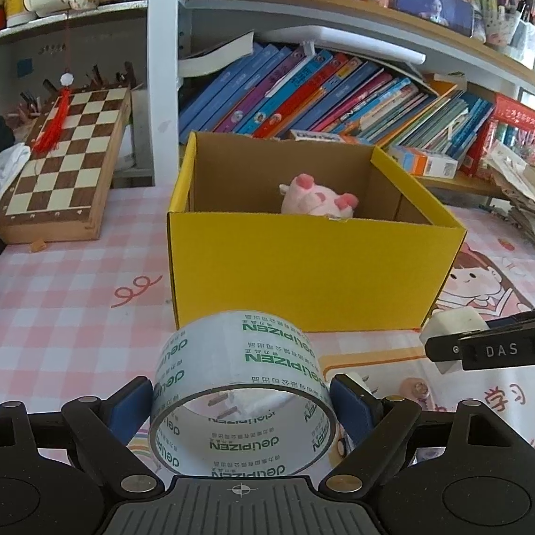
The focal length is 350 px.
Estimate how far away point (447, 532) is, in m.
0.04
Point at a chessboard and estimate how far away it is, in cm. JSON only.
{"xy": [68, 159], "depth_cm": 39.8}
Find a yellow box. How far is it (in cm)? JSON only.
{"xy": [307, 263], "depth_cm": 25.5}
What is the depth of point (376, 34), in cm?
52.9
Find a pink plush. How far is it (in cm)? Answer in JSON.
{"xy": [314, 197], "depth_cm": 35.9}
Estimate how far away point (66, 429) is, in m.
0.08
